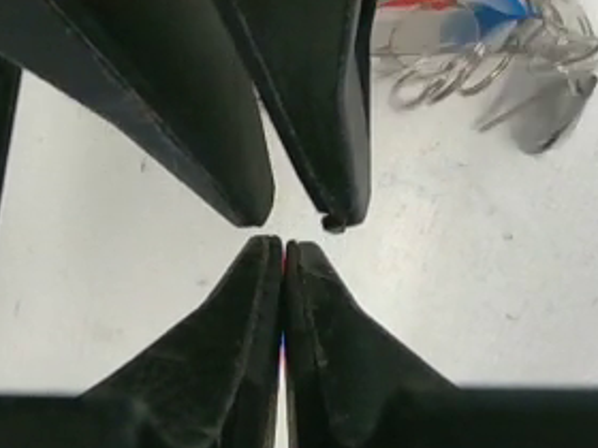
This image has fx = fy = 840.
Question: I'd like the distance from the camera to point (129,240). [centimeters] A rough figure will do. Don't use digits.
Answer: Thirty-seven centimetres

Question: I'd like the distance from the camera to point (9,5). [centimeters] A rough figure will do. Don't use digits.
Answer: Eight centimetres

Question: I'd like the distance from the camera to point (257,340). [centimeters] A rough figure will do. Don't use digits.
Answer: Ten centimetres

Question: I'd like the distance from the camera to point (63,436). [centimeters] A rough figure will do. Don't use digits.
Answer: Three centimetres

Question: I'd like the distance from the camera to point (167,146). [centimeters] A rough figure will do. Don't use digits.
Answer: Eleven centimetres

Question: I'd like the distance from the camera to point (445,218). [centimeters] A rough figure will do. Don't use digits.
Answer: Thirty-four centimetres

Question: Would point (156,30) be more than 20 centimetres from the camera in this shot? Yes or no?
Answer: No

